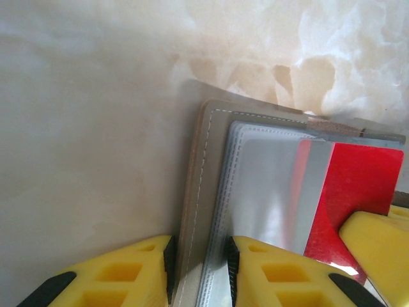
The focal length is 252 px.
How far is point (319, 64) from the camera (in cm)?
10.9
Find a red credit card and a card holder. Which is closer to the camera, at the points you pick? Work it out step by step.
Red credit card: pixel (361, 189), depth ≈ 11.5 cm
Card holder: pixel (211, 192), depth ≈ 8.7 cm
Depths: 8.7 < 11.5
Closer: card holder
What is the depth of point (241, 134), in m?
0.085
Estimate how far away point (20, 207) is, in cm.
6.5
